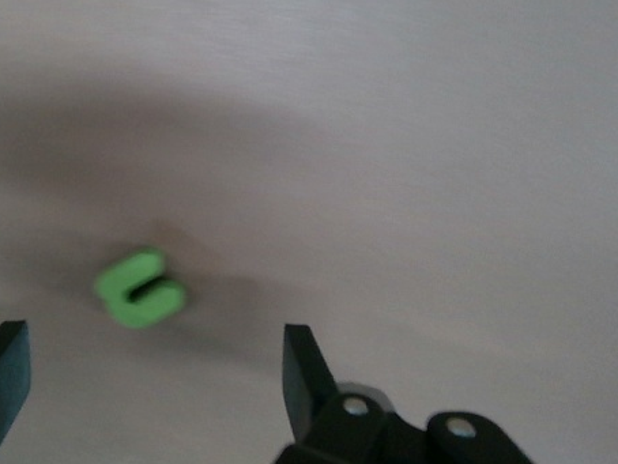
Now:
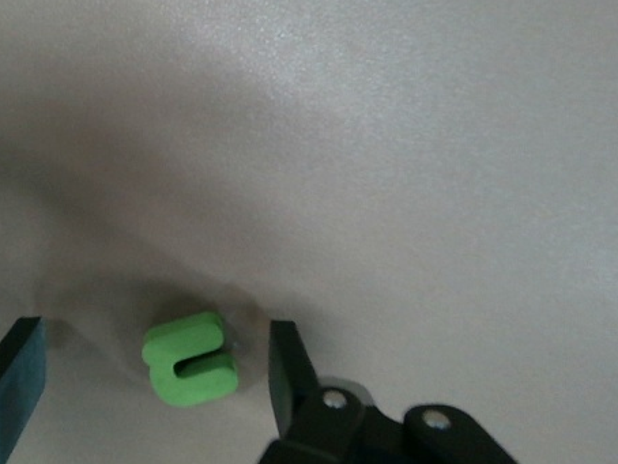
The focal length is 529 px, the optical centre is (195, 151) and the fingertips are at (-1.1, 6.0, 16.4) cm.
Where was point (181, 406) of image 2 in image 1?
[137, 327]
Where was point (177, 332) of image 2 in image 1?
[122, 266]
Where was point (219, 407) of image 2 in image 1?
[171, 323]
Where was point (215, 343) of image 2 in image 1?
[157, 270]
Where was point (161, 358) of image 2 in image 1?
[113, 290]
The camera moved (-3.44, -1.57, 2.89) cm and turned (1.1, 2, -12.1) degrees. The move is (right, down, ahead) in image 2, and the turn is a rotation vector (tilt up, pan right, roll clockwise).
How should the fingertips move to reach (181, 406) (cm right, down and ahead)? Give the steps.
In image 1: (137, 327)
Lens distortion: small
With the camera's turn undone = (137, 327) rotated by (-1.1, -2, 12.1) degrees = (81, 321)
Disparity in x = 81 - 181 = -100 px
Pixels from centre = 81 - 195 = -114 px
Depth = (focal length * move right - pixels from centre * move ahead) / disparity = (529 * (-3.44) - (-114) * 2.89) / (-100) = (-1819.76 - (-329.46)) / (-100) = -1490.3 / (-100) = 14.9 cm
Right of the camera = (x - centre x) * depth / focal length = (181 - 195) * 14.9 / 529 = -0.4 cm
Down from the camera = (y - centre y) * depth / focal length = (406 - 151) * 14.9 / 529 = 7.2 cm
Offset = (right, down, depth) - fingertips = (-0.4, 7.2, 14.9) - (-1.1, 6.0, 16.4) = (0.7, 1.2, -1.5) cm
Is that point where the fingertips would close? maybe
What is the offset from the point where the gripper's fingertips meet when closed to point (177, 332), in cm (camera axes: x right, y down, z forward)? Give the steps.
In image 1: (122, 266)
Lens distortion: small
With the camera's turn undone = (122, 266) rotated by (-1.1, -2, 12.1) degrees = (79, 257)
Disparity in x = 79 - 177 = -98 px
Pixels from centre = 79 - 195 = -116 px
Depth = (focal length * move right - pixels from centre * move ahead) / disparity = (529 * (-3.44) - (-116) * 2.89) / (-98) = (-1819.76 - (-335.24)) / (-98) = -1484.52 / (-98) = 15.1 cm
Right of the camera = (x - centre x) * depth / focal length = (177 - 195) * 15.1 / 529 = -0.5 cm
Down from the camera = (y - centre y) * depth / focal length = (332 - 151) * 15.1 / 529 = 5.2 cm
Offset = (right, down, depth) - fingertips = (-0.5, 5.2, 15.1) - (-1.1, 6.0, 16.4) = (0.6, -0.8, -1.3) cm
Is that point where the fingertips would close? yes
